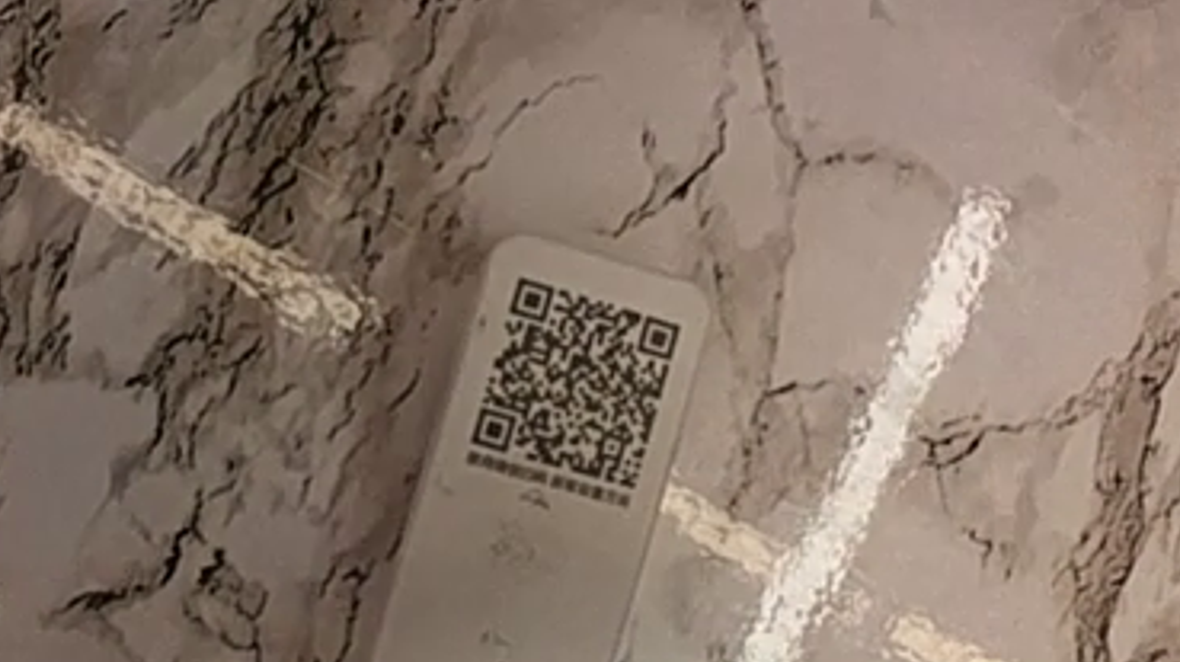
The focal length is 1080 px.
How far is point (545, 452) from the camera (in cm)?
15.5
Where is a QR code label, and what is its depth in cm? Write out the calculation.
Pixel: (583, 362)
Edge pixels: (547, 484), (600, 300)
Apparent span = √((600 - 547)² + (484 - 300)²) = 191 px
Physical span ≈ 2.8 cm
Depth = focal length · physical span / apparent span = 1080 · 2.8 / 191 = 15.8 cm
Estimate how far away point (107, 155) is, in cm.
17.7
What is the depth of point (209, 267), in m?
0.176
